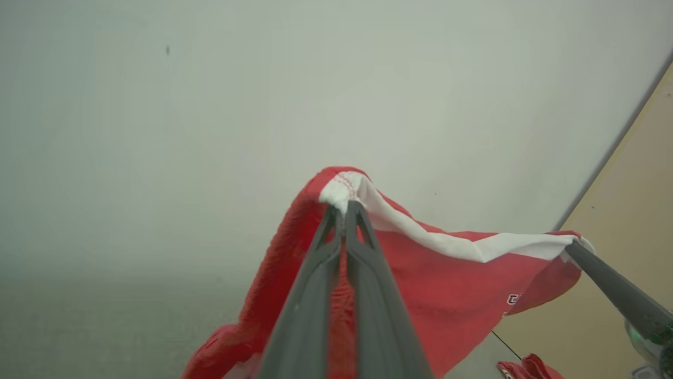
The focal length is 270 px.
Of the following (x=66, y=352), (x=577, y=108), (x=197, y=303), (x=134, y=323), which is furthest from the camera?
(x=577, y=108)

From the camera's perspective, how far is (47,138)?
1.015 feet

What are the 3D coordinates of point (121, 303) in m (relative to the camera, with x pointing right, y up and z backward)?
(-0.222, -0.118, -0.262)

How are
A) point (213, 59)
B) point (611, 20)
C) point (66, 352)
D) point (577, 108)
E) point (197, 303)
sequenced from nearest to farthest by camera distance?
point (66, 352) < point (197, 303) < point (213, 59) < point (611, 20) < point (577, 108)

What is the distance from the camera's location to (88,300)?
0.247m

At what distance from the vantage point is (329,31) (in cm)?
39.2

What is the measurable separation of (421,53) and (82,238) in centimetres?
60.1

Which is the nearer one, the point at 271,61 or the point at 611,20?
the point at 271,61

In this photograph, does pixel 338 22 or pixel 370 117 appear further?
pixel 370 117

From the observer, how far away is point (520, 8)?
18.87 inches

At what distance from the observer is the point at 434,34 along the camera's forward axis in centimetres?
45.0

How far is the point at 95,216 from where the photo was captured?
0.366 meters

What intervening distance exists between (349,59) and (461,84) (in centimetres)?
24.3

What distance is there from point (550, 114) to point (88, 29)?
907 millimetres

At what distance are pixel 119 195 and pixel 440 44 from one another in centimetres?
56.0

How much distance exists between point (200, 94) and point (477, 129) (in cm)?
54.8

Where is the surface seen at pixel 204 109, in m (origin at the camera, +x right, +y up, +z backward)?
(-0.184, 0.111, -0.373)

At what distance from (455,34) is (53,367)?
0.648 m

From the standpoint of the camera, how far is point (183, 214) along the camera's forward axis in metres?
0.421

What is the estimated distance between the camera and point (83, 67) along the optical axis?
0.301 m

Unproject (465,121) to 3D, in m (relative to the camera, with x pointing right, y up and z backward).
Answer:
(0.276, 0.145, -0.568)

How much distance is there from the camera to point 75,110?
0.313 meters
